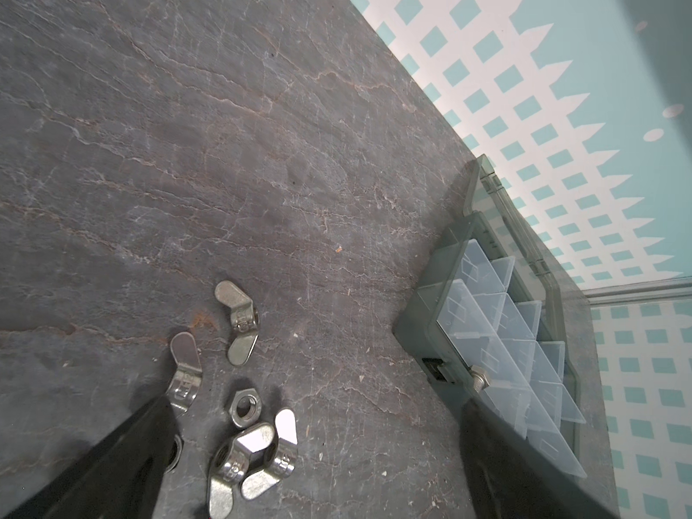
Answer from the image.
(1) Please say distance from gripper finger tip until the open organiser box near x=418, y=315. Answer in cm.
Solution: Around 21.4 cm, I'd say.
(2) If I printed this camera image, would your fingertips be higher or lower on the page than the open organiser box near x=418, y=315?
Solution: The fingertips are lower in the camera image.
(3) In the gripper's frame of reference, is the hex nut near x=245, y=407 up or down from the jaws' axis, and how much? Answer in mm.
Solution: The up/down offset of the hex nut near x=245, y=407 from the tool axis, in the gripper's frame, is 93 mm down.
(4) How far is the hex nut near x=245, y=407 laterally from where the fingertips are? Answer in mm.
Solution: Just about 45 mm to the left.
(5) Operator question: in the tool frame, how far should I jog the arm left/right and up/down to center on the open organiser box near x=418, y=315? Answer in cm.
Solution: It's 10.5 cm to the right and 9.1 cm down in the gripper's frame.
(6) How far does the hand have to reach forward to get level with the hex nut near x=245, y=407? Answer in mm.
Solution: The hex nut near x=245, y=407 is 73 mm ahead.
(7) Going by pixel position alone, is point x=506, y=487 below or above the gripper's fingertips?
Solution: In the image, point x=506, y=487 is below the gripper's fingertips.
